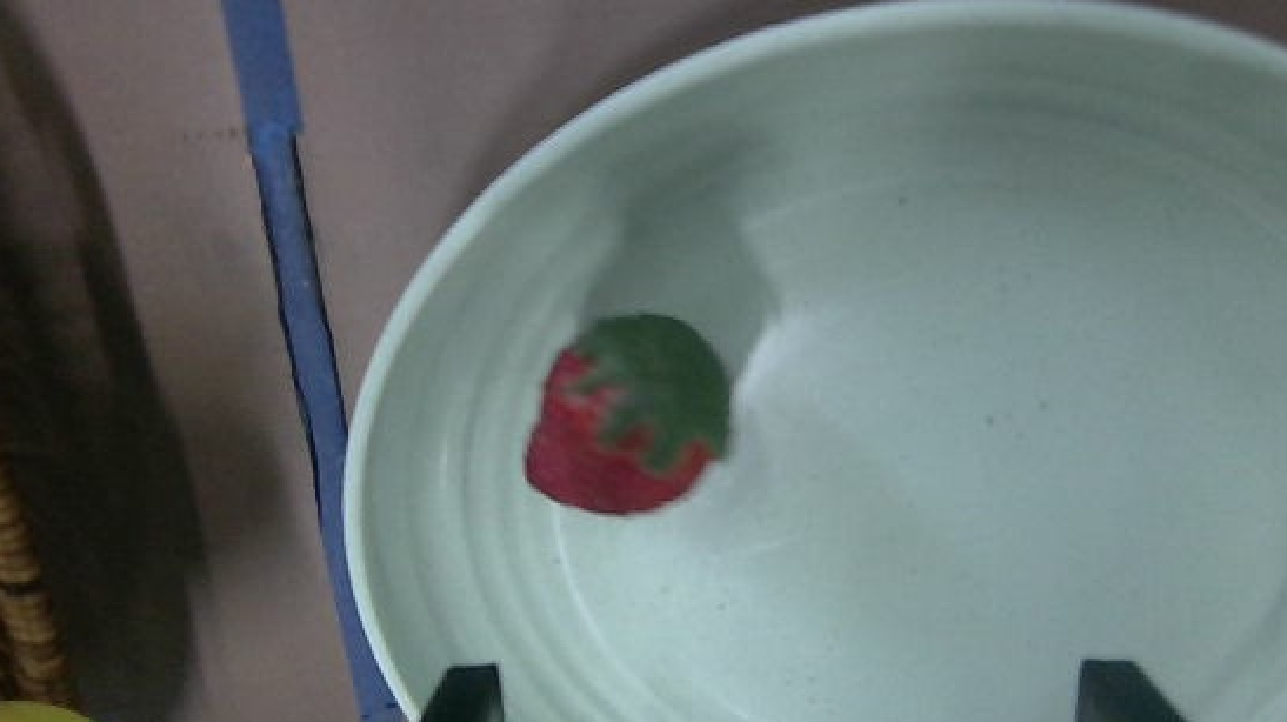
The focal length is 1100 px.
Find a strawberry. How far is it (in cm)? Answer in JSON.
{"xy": [631, 422], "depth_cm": 17.1}
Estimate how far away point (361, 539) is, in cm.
18.3
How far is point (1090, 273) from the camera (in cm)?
16.5
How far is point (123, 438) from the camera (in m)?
0.213
